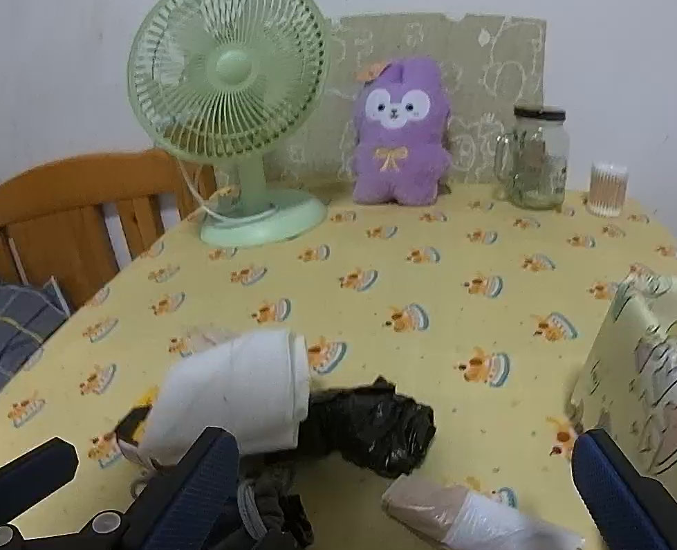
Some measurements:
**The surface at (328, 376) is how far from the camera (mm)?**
288 mm

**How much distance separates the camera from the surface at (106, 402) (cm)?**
28.3 cm

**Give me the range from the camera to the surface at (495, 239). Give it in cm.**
45.9 cm

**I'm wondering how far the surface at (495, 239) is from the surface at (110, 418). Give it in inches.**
16.5 in

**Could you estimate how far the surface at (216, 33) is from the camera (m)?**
0.371 m

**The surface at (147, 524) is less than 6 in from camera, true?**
Yes

